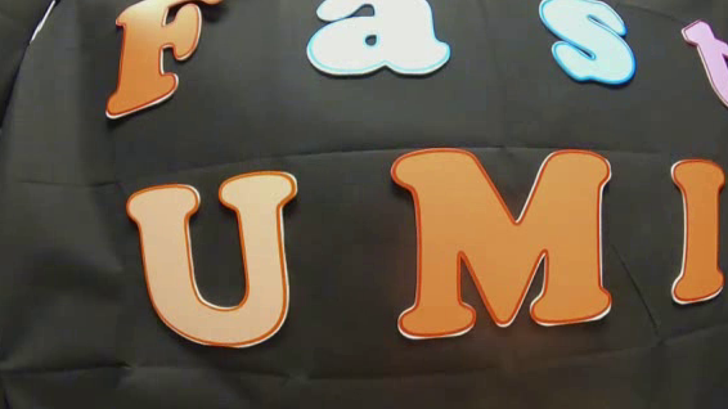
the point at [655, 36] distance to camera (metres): 0.764
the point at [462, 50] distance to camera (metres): 0.782
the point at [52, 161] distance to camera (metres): 0.762
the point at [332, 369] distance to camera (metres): 0.693
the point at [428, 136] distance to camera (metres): 0.748
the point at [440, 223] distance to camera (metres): 0.712
